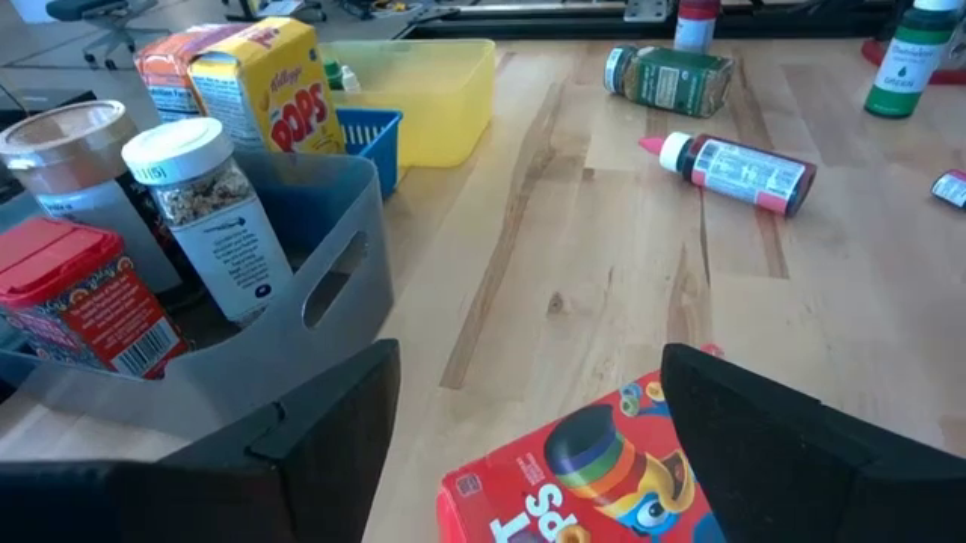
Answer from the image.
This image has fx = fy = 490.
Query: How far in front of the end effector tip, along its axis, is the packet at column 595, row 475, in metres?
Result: About 0.033 m, forward only.
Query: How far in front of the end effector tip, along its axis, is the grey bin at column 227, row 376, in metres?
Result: About 0.056 m, forward only.
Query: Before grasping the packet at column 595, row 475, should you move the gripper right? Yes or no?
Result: yes
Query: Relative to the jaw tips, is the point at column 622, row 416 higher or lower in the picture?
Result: In the picture, the point at column 622, row 416 appears lower than the jaw tips.
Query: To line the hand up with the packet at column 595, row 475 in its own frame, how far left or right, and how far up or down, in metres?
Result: Aligning the claw with the packet at column 595, row 475 in the gripper's own frame takes 0.026 m to the right and 0.062 m down.
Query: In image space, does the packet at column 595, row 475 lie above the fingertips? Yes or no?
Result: No.
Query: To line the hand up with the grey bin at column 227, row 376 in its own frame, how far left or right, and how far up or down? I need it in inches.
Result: You'd move 4.1 in to the left and 1.5 in down.
